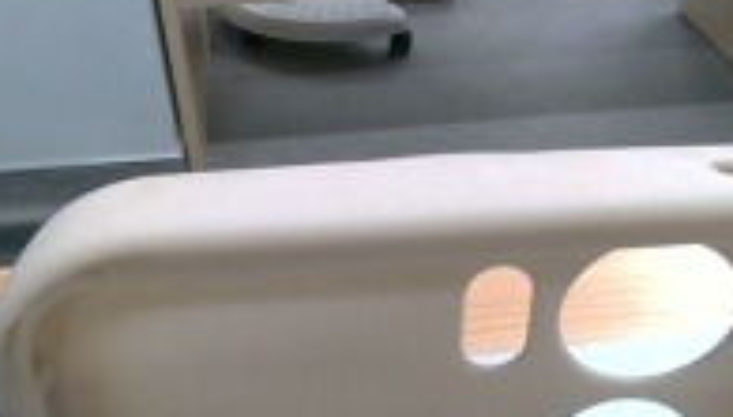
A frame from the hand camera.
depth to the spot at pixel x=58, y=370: 2.9 in.
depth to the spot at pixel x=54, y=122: 52.8 in.
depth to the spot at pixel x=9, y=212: 56.2 in.
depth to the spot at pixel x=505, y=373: 3.2 in.
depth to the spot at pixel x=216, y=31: 78.8 in.
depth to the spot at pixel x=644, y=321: 12.9 in.
